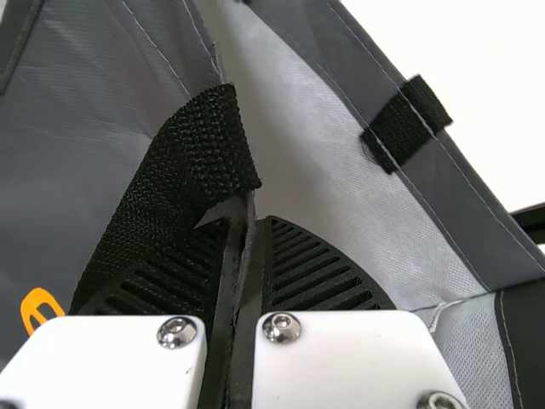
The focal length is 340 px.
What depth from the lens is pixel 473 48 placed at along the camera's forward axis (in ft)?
1.162

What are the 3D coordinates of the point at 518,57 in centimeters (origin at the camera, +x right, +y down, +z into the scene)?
(24.3, -14.5, 32.9)

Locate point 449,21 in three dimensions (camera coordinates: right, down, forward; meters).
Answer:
(0.190, -0.196, 0.356)

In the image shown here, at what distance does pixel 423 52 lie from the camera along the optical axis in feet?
1.267

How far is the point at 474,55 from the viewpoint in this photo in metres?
0.357

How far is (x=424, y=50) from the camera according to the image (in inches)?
15.16

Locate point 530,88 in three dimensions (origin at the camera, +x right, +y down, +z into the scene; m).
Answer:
(0.259, -0.116, 0.332)

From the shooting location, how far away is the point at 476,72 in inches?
14.27

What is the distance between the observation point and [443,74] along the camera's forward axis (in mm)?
388

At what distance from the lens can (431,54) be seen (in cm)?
38.4

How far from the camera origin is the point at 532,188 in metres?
0.361

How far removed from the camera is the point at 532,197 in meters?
0.364
